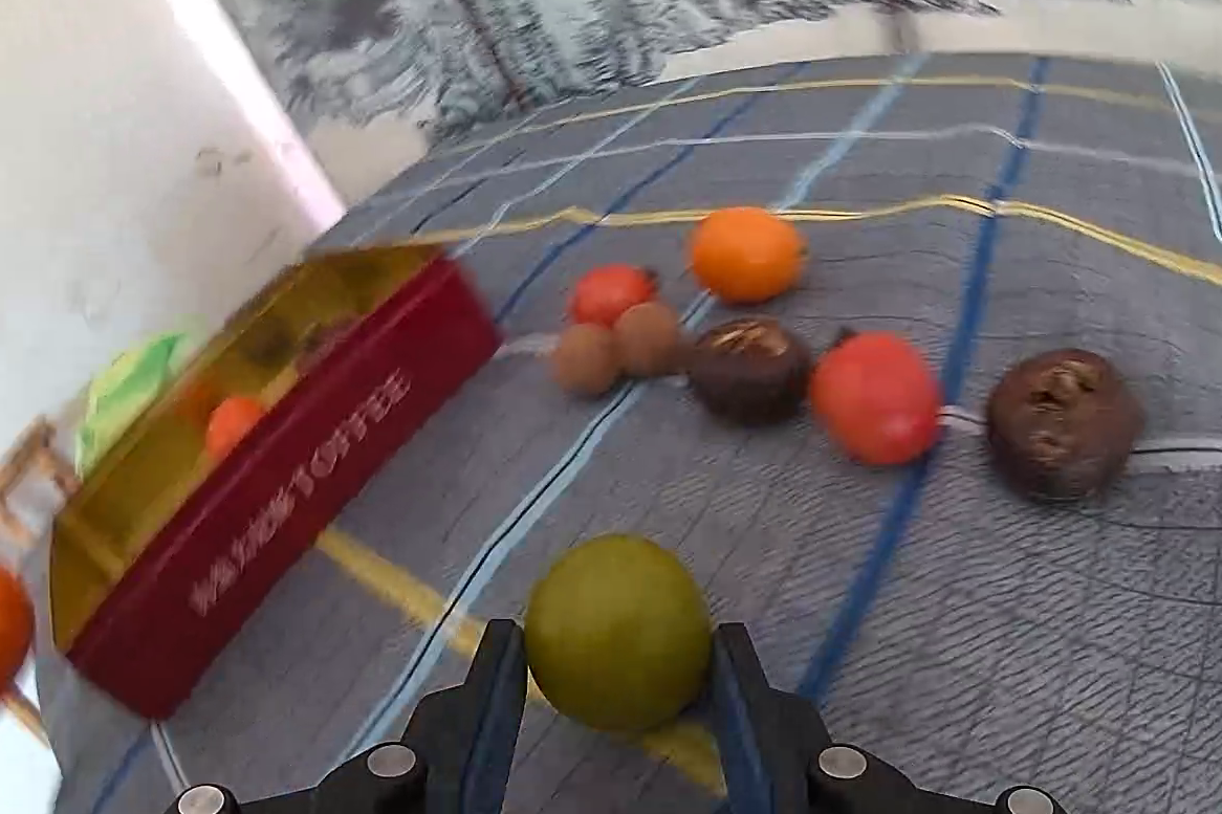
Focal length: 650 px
How wide is the green fruit at x=618, y=618, so I know how far to open the claw (cm)? Roughly is fine. Digits only.
3
Order the green fruit at x=618, y=618 and the orange fruit at x=746, y=254 by distance to the camera: which is closest?
green fruit
